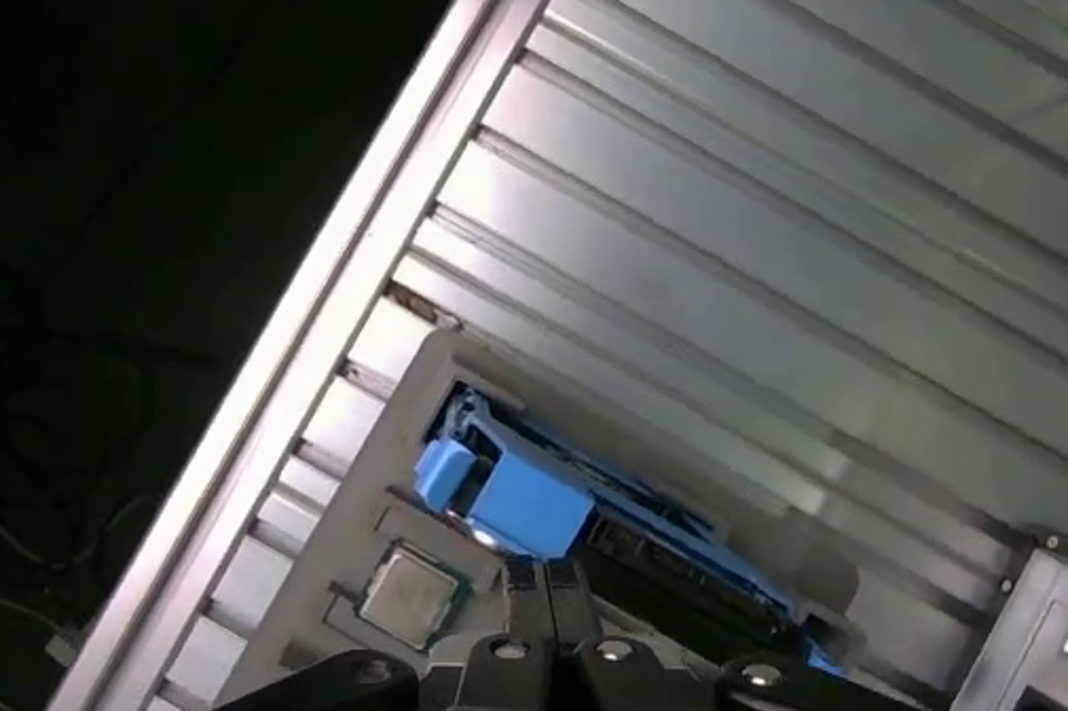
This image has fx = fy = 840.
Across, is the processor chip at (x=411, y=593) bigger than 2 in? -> no
